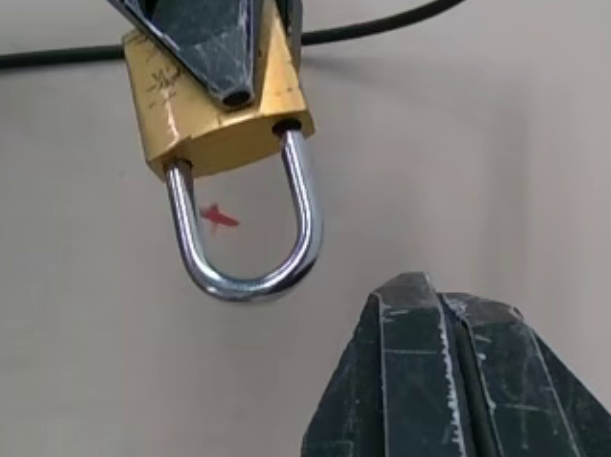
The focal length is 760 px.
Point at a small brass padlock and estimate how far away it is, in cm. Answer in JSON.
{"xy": [192, 136], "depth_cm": 10.7}
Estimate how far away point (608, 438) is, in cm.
6.8
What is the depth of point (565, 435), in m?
0.067
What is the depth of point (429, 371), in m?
0.071
